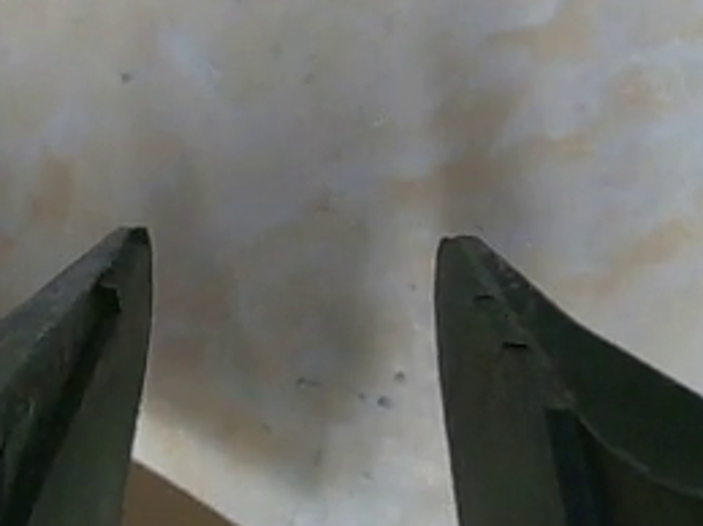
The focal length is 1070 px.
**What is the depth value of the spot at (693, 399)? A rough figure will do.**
The camera is 9 cm from the spot at (693, 399).

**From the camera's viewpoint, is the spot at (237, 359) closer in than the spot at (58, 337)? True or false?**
false

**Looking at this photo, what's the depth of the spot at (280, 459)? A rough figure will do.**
It's 28 cm away.

